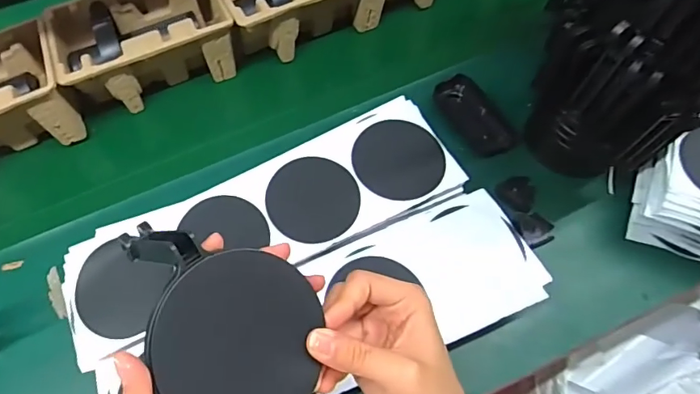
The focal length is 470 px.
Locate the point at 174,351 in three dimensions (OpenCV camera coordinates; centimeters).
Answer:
(-9.3, 8.1, 24.1)

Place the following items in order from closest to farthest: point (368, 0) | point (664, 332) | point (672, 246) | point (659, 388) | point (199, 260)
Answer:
point (199, 260) → point (672, 246) → point (368, 0) → point (659, 388) → point (664, 332)

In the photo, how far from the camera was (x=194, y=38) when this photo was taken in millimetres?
533

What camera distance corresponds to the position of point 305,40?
0.665 meters

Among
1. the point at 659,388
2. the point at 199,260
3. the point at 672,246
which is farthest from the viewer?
the point at 659,388

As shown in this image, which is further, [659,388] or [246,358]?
[659,388]

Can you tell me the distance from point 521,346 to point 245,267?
34.4 cm

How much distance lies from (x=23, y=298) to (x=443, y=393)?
17.96 inches

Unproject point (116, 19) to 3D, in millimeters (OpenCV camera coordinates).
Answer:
(-305, -231, 554)

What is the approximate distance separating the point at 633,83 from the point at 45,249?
1.989 feet

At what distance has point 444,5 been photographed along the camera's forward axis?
75.1 cm

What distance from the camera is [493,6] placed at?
776 mm

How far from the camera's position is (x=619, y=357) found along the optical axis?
0.807 metres

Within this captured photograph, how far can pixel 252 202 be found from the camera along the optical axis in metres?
0.470

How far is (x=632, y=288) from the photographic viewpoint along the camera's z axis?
1.746ft

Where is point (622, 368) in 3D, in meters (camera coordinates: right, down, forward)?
(0.401, 0.254, 0.808)

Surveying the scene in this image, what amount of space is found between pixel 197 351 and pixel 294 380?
0.057 meters

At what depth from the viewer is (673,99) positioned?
41.1cm

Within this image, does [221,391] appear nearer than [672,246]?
Yes

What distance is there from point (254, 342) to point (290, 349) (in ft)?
0.069

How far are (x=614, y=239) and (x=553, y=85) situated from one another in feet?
0.590

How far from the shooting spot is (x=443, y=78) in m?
0.599

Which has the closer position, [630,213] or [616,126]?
[616,126]
